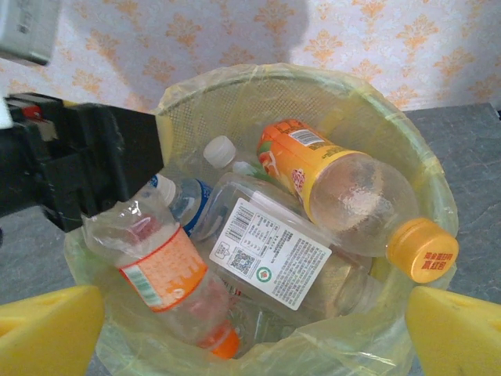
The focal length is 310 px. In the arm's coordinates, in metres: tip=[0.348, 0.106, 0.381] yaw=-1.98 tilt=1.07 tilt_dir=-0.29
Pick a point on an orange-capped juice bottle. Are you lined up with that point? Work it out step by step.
Orange-capped juice bottle: at (352, 195)
Where the gripper would land if lowered straight down: (287, 341)
Offset right in the picture ≈ 0.047 m
Offset up in the picture ≈ 0.082 m
Picture right, in the arm's axes = (cos(yaw), sin(yaw)) = (cos(-1.98), sin(-1.98)) = (-0.398, -0.917)
Picture up, in the arm's axes = (-sin(yaw), cos(yaw)) = (0.917, -0.398)
Move = offset right × picture right + offset up × picture up = 0.047 × (-0.398, -0.917) + 0.082 × (0.917, -0.398) = (0.056, -0.076) m
New position = tip + move = (0.348, 0.106) + (0.056, -0.076) = (0.404, 0.030) m
Distance to move = √(0.056² + (-0.076)²) = 0.094 m
Lined up (within 0.02 m)? 0.094 ≥ 0.02, so no
